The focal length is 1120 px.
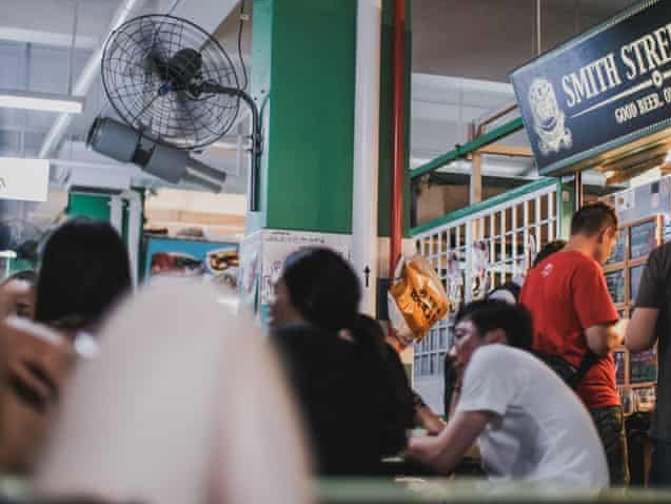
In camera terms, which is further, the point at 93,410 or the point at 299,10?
the point at 299,10

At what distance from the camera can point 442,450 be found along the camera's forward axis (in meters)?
3.06

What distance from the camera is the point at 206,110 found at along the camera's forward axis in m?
6.19

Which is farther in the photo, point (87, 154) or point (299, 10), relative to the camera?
point (87, 154)

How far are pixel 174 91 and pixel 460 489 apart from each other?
14.2 feet

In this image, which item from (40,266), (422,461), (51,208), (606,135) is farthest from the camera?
(51,208)

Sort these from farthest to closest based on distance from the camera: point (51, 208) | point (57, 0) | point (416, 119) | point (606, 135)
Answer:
1. point (51, 208)
2. point (416, 119)
3. point (57, 0)
4. point (606, 135)

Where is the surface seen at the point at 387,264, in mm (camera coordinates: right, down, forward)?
(283, 66, 6135)

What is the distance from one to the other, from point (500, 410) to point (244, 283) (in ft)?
11.2

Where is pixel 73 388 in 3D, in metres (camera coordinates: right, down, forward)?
(-0.20, 0.10, 0.85)

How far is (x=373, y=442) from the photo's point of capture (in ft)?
8.23

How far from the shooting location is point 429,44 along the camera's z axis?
34.0ft

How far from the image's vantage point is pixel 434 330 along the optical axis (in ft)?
27.8

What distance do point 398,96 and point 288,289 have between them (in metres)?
3.54

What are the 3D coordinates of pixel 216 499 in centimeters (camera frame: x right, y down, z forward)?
(-9, 18, 82)

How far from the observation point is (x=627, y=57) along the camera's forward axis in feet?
18.6

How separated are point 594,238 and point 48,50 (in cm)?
878

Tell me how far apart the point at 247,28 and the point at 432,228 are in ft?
8.16

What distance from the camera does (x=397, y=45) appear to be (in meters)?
6.20

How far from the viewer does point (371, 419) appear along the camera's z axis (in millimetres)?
2499

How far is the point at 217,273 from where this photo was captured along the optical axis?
11.3 meters

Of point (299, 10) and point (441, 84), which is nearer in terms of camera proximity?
point (299, 10)

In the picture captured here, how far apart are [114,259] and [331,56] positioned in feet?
13.4
